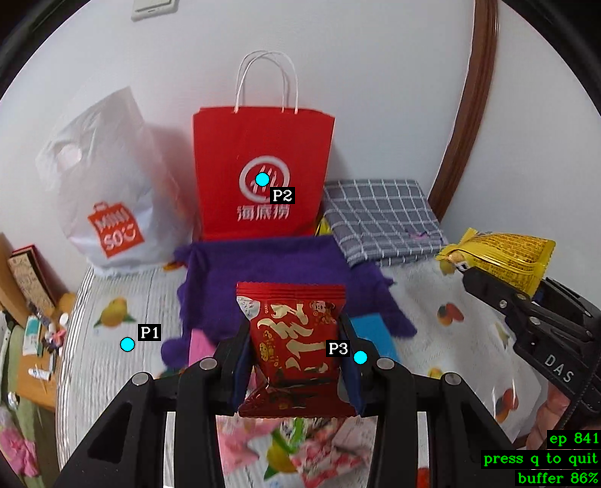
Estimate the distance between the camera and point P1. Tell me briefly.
Close to 10.0 inches.
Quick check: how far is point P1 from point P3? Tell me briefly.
Around 13.8 inches, point to point.
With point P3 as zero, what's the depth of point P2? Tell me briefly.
Close to 11.8 inches.
